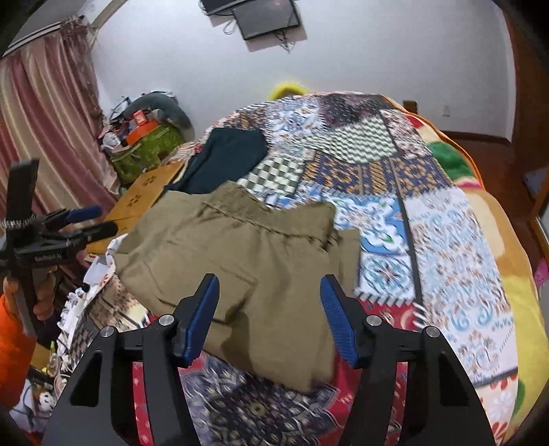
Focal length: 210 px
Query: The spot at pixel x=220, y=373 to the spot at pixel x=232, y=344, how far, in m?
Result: 0.027 meters
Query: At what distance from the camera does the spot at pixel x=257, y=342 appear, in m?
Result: 0.143 meters
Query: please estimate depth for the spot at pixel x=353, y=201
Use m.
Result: 0.324 meters
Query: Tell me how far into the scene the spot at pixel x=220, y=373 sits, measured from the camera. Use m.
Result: 0.131 meters
